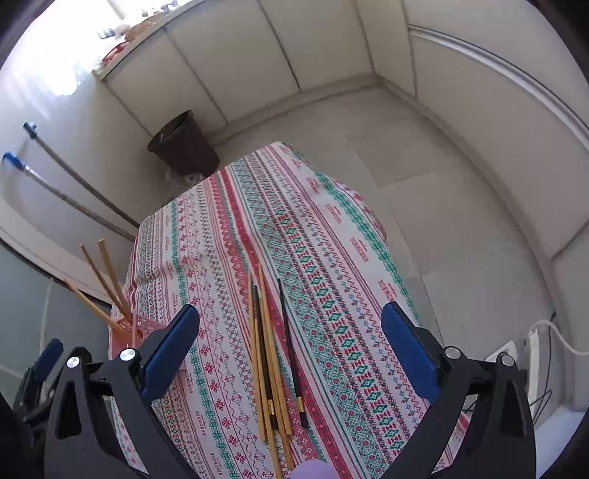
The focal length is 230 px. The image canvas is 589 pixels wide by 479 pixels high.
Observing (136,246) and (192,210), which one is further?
(136,246)

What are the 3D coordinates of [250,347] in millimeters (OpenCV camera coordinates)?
(-53, 136, 273)

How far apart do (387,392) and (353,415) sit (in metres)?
0.045

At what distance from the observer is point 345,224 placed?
1.026ft

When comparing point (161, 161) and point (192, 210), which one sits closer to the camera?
point (192, 210)

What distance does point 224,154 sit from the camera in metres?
1.040

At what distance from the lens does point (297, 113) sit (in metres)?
1.001

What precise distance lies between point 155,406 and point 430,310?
1.949 feet

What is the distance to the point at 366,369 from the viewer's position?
21.3cm

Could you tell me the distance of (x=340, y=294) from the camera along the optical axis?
0.879 feet

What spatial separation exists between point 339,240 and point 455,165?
595 millimetres

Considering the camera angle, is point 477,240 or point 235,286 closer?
point 235,286

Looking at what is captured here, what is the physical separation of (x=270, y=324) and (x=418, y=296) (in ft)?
1.210

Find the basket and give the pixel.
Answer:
(129, 332)

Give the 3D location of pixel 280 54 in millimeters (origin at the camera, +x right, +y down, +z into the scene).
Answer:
(-44, -844, 752)

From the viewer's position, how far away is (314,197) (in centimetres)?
35.6

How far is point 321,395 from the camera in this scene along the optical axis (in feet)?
0.705

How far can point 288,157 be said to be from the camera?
426 millimetres
